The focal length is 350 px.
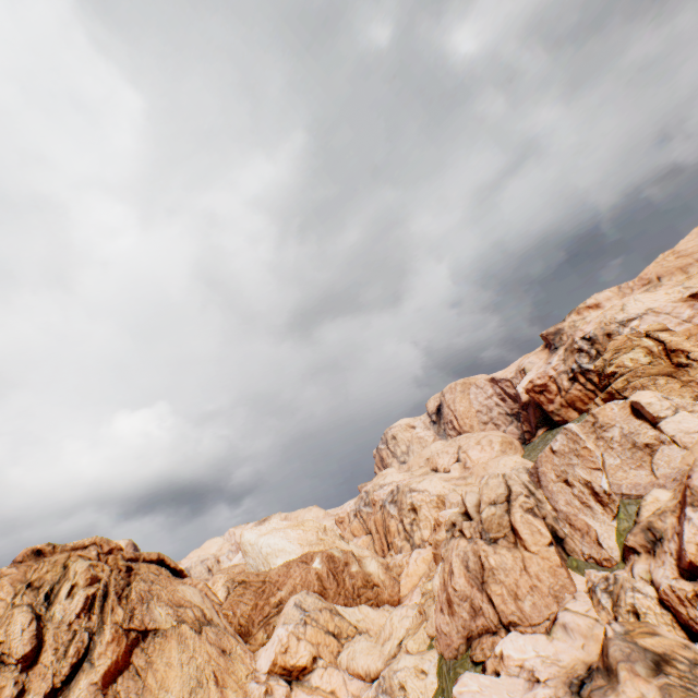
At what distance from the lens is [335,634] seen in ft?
129

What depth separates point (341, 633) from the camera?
39.8m

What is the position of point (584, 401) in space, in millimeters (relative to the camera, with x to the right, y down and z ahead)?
(48319, 10875, 71750)

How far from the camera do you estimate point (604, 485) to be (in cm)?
2283

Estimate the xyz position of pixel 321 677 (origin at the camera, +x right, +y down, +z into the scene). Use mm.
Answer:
(-2759, 32623, 34625)

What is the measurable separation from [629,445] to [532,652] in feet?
47.9

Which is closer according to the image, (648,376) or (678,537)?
(678,537)

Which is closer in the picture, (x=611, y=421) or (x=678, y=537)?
(x=678, y=537)

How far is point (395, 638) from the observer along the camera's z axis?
3478 centimetres

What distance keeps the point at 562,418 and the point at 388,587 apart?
5157 cm

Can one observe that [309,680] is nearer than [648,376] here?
No

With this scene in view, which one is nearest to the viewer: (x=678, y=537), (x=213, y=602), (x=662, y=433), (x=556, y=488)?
(x=678, y=537)

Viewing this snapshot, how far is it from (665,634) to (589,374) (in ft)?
207

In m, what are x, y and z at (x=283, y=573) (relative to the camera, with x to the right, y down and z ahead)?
(-8.97, 30.48, 47.47)

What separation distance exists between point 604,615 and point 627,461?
10076mm

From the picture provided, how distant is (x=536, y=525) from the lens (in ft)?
78.1

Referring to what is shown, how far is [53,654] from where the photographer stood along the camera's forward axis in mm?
28594

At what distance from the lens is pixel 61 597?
31.0 metres

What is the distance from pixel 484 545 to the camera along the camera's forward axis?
2606 centimetres

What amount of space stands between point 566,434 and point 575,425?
0.93 metres

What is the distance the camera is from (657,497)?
2109 cm

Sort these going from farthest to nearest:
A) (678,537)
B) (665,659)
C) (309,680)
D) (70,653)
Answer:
(309,680) → (70,653) → (678,537) → (665,659)

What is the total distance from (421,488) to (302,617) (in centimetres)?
3850
